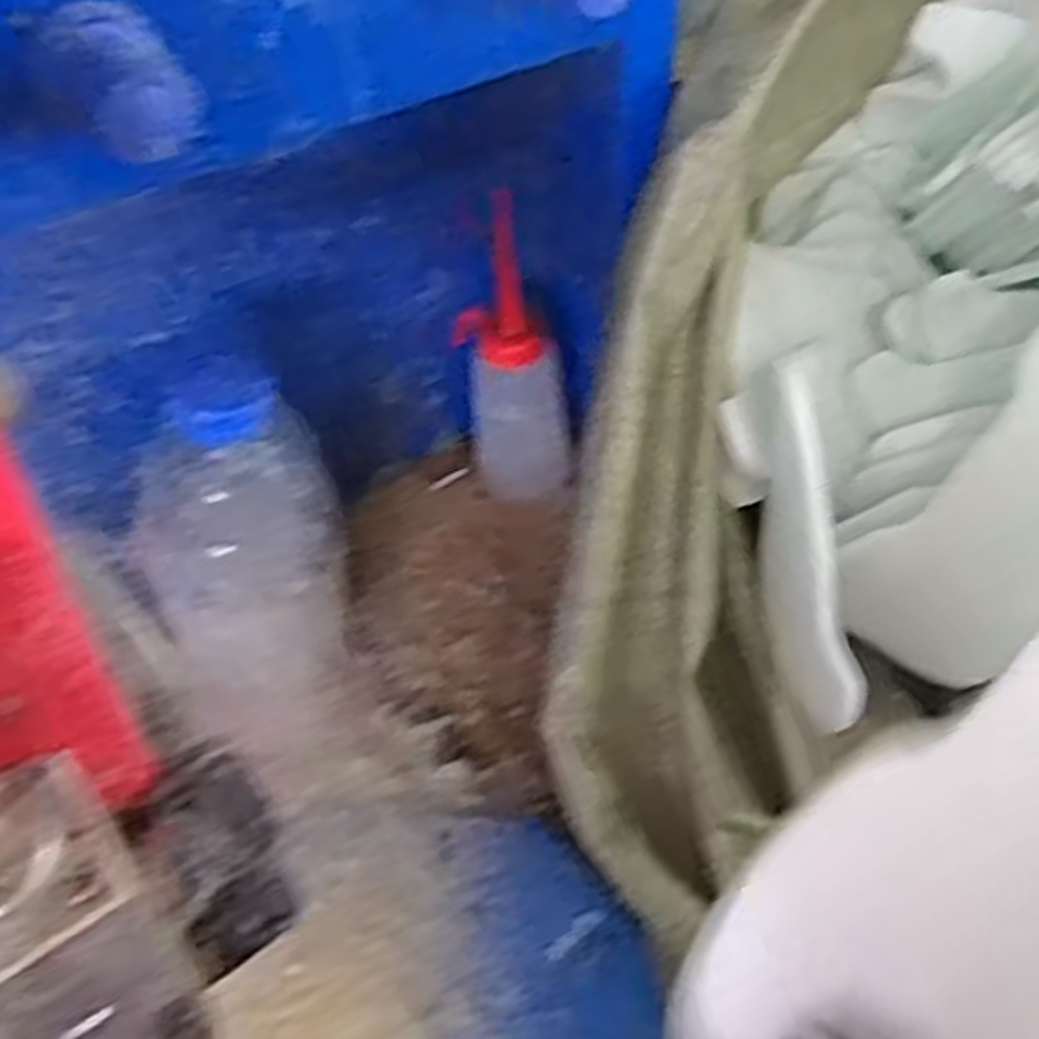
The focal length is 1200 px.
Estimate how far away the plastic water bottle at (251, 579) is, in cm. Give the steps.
Edge pixels: (178, 385), (312, 732)
True size ≈ 16.8 cm
Size in the image = √((312 - 178)² + (732 - 385)²) = 372 px
Depth = focal length · true size / size in the image = 1200 · 16.8 / 372 = 54.2 cm
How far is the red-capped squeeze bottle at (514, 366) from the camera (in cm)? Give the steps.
Edge pixels: (496, 191), (543, 503)
True size ≈ 17.0 cm
Size in the image = √((543 - 496)² + (503 - 191)²) = 316 px
Depth = focal length · true size / size in the image = 1200 · 17.0 / 316 = 64.6 cm
